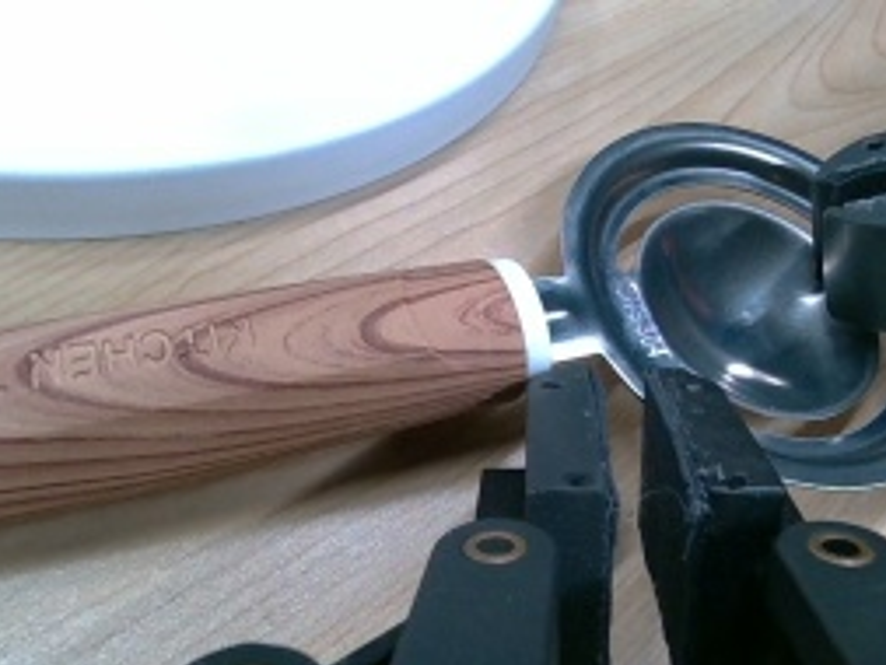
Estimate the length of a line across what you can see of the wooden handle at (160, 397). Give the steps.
Actual size ≈ 1.9 cm
Opposite edges: (145, 314), (176, 476)
Size in the image = sqrt((176 - 145)^2 + (476 - 314)^2) = 165 px
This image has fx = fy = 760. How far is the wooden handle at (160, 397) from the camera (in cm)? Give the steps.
Depth = focal length * actual size / size in the image = 760 * 1.9 / 165 = 8.8 cm
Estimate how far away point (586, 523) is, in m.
0.066
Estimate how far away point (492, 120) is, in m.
0.141
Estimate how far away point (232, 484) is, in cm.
9.7
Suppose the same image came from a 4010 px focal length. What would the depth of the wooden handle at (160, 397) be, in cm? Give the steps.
Depth = focal length * actual size / size in the image = 4010 * 1.9 / 165 = 46.2 cm
